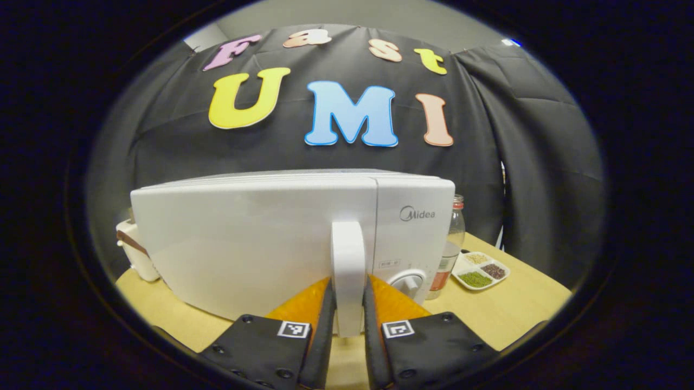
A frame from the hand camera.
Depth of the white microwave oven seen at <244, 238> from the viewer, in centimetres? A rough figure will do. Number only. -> 13
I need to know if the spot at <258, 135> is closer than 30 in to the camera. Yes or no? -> yes
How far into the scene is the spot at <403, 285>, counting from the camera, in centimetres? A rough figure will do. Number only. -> 15
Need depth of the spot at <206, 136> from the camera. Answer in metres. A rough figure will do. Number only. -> 0.45
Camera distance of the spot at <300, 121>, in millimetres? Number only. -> 552
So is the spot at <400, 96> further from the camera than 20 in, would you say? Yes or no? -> yes
